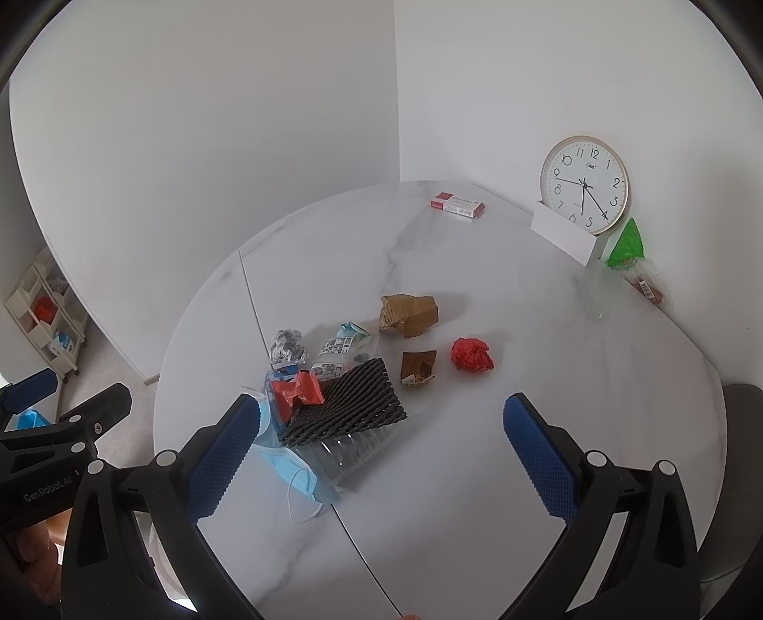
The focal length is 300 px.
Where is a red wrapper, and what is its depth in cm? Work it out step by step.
Position in the image: (470, 356)
Edges: (472, 338), (472, 372)
Span in pixels = 372 − 338 = 34 px
Real span ≈ 4.8 cm
Distance = focal length × real span ÷ span in pixels = 300 × 4.8 ÷ 34 = 42.4 cm
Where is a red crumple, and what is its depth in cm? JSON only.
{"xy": [305, 388], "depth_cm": 33.3}
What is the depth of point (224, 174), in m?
0.93
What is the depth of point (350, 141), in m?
1.12
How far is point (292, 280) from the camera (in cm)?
59.5
